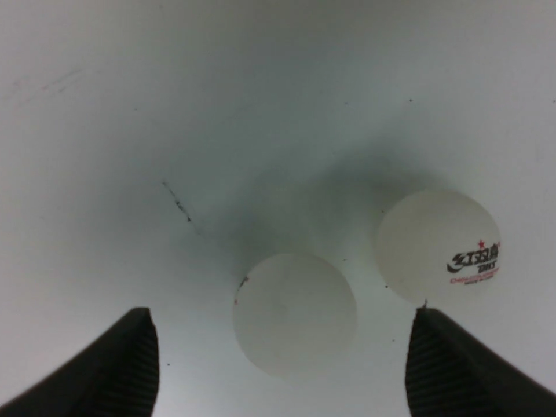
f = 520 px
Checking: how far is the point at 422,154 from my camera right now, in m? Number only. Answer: 0.200
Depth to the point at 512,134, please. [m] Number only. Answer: 0.206
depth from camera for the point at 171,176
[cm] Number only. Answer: 18.6
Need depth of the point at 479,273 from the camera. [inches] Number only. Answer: 6.3
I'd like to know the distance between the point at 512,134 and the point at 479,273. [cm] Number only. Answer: 7.2
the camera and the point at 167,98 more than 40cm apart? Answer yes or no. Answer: No.
